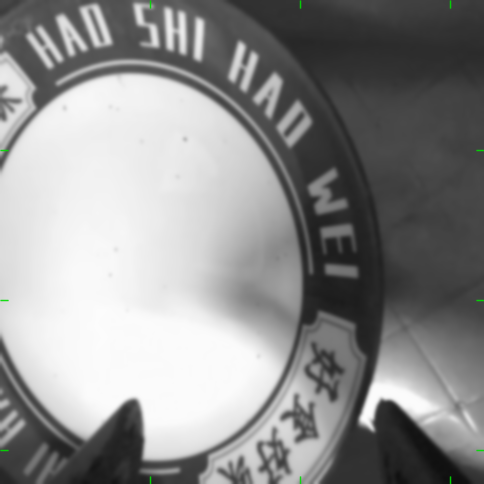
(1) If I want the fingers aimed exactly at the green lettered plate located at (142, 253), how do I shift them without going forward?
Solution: left by 0.047 metres, then up by 0.022 metres
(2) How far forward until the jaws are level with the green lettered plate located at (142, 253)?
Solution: 0.053 metres
